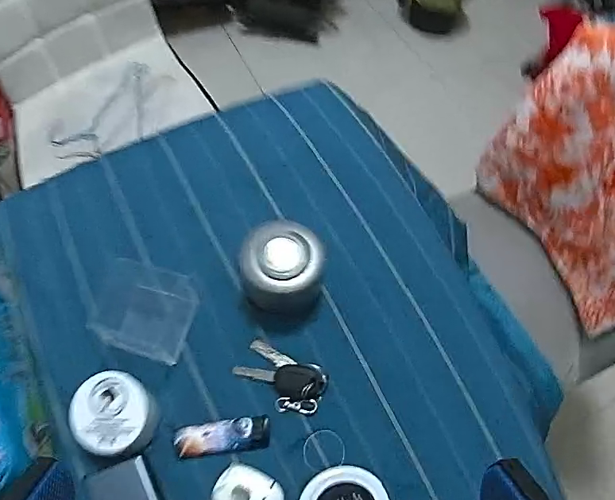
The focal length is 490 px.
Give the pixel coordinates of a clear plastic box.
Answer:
(145, 312)

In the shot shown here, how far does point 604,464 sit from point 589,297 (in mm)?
571

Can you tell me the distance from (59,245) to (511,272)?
0.61 metres

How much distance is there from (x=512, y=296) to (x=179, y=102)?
2.170 ft

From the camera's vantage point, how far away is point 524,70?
4.941 feet

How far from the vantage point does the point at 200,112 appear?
84.1 cm

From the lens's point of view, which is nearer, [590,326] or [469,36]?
[590,326]

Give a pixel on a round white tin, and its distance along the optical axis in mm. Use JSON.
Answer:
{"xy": [110, 412], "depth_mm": 299}

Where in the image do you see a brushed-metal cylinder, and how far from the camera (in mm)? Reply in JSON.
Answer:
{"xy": [282, 265], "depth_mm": 347}

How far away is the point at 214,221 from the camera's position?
1.327ft

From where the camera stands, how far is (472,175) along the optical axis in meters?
1.28

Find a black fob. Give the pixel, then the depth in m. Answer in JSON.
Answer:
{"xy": [292, 381], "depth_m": 0.341}

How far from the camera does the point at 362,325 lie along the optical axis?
0.36 m

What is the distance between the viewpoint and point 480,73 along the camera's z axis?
1487 mm

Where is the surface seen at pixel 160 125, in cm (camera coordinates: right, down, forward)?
(-26.0, -22.9, 82.8)

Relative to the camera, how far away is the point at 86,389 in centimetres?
30.4

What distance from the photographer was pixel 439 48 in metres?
1.54

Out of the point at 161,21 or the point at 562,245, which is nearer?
the point at 562,245

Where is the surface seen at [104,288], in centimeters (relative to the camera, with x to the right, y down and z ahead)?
(-16.7, 2.8, 37.5)

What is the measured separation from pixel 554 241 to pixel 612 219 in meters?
0.12

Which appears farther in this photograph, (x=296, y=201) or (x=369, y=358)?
(x=296, y=201)
